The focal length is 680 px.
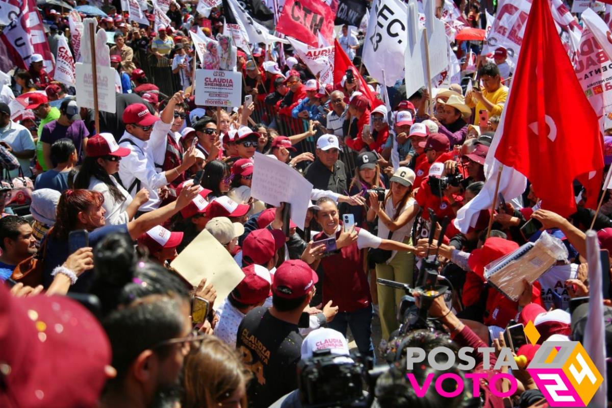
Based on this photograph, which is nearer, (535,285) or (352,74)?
(535,285)

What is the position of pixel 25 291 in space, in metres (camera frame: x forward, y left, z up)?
(2.93, 1.22, -0.38)

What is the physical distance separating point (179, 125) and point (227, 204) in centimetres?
327

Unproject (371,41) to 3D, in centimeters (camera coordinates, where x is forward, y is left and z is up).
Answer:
(967, -93, 233)

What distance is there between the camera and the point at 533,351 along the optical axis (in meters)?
3.15

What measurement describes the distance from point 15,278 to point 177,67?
42.6 ft

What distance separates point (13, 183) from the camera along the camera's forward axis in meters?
6.83

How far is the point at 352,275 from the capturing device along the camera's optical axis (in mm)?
5590

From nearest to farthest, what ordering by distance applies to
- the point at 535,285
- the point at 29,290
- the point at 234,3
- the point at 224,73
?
the point at 29,290, the point at 535,285, the point at 224,73, the point at 234,3

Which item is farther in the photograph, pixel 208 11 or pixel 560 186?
pixel 208 11

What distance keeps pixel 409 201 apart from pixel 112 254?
15.0 feet

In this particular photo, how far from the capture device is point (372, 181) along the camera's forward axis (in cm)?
711

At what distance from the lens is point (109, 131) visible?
7.90 meters

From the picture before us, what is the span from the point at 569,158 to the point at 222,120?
190 inches

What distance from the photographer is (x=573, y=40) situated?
8.98 meters

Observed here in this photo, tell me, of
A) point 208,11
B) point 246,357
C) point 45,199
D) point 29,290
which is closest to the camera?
point 29,290

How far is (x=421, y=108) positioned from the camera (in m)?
9.14

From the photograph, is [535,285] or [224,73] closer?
[535,285]

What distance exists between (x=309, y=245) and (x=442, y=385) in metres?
2.81

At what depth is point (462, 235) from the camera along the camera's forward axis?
5.41 m

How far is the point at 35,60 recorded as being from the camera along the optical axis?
12039mm

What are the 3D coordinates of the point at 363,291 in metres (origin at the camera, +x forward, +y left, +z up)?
(5.60, -0.48, -0.73)

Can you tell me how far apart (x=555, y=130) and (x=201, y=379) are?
3.43 m
